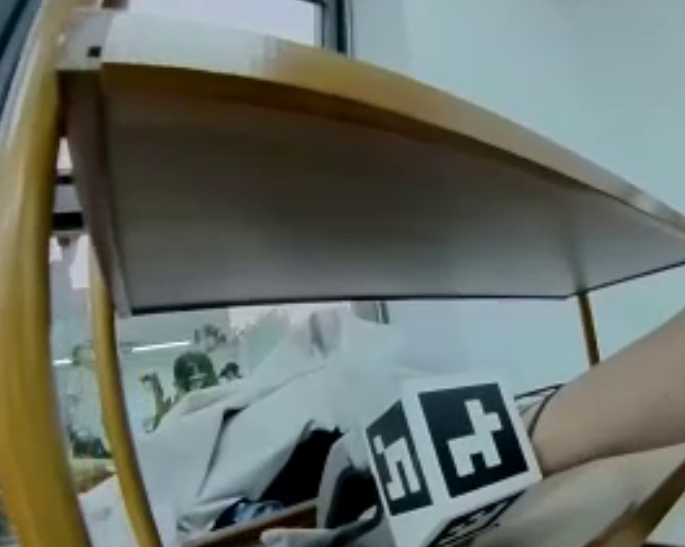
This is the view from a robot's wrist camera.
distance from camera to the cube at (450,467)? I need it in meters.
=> 0.149
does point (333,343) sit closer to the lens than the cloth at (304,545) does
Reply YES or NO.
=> NO
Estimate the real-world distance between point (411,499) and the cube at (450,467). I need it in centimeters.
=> 2.7
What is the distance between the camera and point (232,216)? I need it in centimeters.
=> 21.4
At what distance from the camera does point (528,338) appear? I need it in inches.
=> 29.4
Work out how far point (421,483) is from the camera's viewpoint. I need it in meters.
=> 0.150
